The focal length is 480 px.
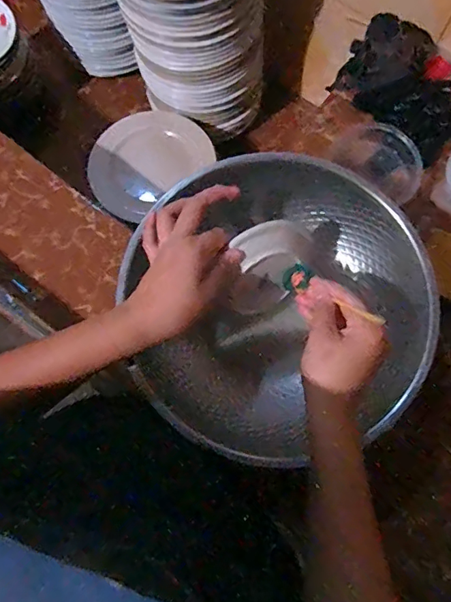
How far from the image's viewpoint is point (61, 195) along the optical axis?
2.023 feet

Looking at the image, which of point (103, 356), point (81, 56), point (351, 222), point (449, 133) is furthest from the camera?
point (81, 56)

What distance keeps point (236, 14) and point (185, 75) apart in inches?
5.36

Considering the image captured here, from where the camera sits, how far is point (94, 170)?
804 mm

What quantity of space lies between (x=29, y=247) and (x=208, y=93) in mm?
392

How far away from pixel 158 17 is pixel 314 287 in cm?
42.0

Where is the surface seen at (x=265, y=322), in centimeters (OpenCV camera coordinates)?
(4.6, 2.5, 56.2)

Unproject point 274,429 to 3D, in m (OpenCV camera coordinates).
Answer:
(0.052, 0.134, 0.507)

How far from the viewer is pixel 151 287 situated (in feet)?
1.423

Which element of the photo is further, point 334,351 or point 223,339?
point 223,339

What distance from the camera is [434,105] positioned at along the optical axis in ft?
1.996

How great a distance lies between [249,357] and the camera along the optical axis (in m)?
0.569

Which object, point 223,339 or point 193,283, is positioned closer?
point 193,283

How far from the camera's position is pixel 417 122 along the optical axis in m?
0.617

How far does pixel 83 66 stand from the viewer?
2.945 ft

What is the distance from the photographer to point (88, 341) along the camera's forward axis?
0.417 meters

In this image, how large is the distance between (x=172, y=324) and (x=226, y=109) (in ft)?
1.713

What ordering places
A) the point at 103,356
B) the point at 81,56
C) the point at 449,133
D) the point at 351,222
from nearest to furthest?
the point at 103,356 → the point at 351,222 → the point at 449,133 → the point at 81,56

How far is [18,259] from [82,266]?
7.9 cm

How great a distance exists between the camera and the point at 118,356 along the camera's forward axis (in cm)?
42.2

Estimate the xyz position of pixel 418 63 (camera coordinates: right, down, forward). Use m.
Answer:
(0.241, -0.297, 0.606)

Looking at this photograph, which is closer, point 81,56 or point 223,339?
point 223,339

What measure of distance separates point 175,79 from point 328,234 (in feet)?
1.283
